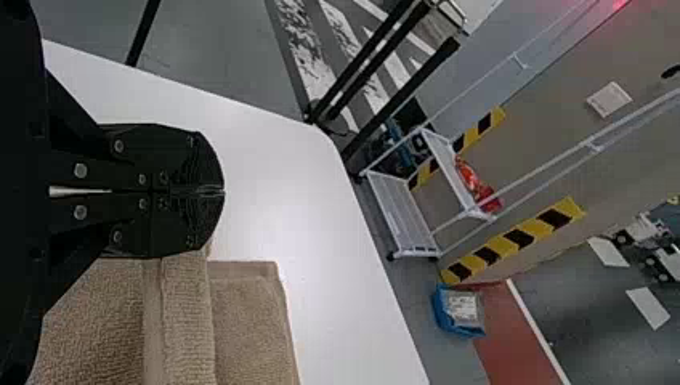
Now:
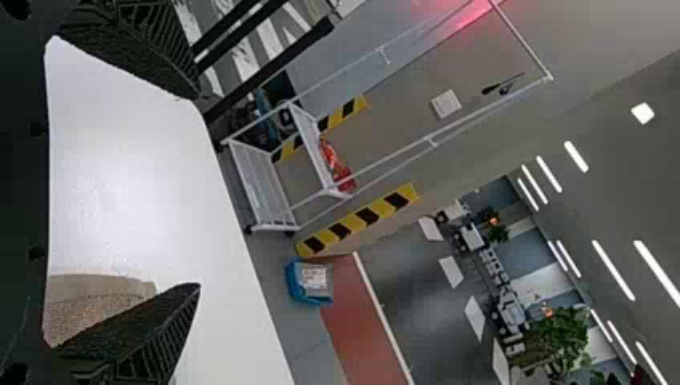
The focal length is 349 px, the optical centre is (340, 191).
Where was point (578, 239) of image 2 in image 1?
out of view
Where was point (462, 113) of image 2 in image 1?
[633, 106]
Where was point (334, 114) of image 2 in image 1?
[469, 132]
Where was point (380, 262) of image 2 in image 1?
[543, 293]
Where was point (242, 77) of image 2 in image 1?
[375, 111]
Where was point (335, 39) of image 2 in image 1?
[464, 55]
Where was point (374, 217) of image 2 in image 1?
[528, 238]
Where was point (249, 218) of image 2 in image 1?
[390, 245]
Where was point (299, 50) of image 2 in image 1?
[425, 75]
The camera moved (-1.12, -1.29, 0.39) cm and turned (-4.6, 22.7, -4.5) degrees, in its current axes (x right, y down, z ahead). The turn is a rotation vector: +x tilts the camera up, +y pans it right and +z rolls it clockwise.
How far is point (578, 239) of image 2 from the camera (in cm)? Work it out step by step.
In image 1: out of view, so can't triangulate
Depth by eye ≈ 794.6 cm
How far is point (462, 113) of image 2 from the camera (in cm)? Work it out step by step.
In image 1: (633, 106)
Lens distortion: small
Without the rotation = (633, 106) rotated by (4.6, -22.7, 4.5) degrees = (457, 110)
Parallax in x = 457 − 462 = -5 px, too small to triangulate
Depth by eye ≈ 181.8 cm
